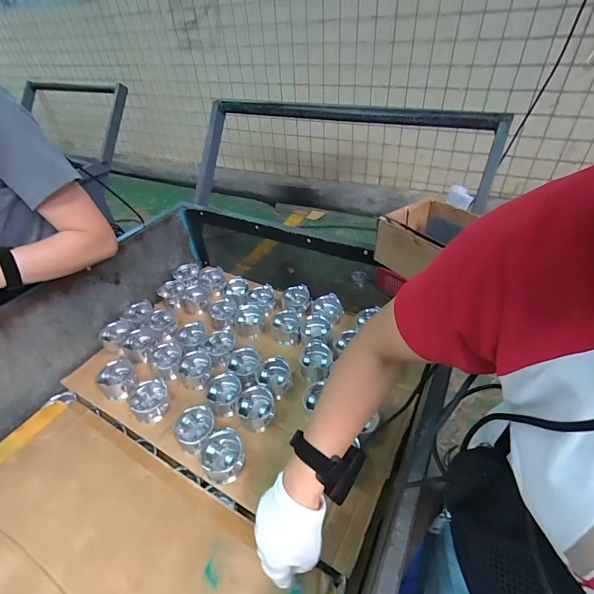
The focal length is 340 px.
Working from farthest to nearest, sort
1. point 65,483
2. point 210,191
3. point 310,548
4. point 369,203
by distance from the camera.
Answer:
point 210,191 > point 369,203 > point 65,483 > point 310,548

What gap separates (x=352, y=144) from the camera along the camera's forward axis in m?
2.24

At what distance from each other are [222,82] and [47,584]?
98.81 inches

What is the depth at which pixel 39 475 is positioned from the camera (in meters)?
0.58

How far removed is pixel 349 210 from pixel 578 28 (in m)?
1.26

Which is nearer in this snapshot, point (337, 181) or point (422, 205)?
point (422, 205)

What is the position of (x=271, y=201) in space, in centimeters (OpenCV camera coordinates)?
(-19.1, -71.4, 251.7)

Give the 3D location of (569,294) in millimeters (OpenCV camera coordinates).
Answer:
(136, -1, 168)

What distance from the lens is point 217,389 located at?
26.74 inches

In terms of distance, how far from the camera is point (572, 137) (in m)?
1.64

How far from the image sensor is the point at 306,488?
402 millimetres

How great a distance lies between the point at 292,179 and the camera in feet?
8.25

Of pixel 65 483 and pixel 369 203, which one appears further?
pixel 369 203

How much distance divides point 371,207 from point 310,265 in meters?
0.70

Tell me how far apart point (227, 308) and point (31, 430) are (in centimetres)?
45.7

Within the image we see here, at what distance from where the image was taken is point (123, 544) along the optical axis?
19.76 inches

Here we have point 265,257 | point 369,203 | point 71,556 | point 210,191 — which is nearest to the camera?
point 71,556

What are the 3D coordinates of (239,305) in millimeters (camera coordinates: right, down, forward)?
(-147, 21, 870)

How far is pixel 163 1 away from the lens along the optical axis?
2.14 meters

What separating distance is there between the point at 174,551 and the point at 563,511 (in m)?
0.51

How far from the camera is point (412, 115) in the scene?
71.5cm

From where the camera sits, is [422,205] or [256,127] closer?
[422,205]

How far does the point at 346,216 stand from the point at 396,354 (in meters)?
1.84
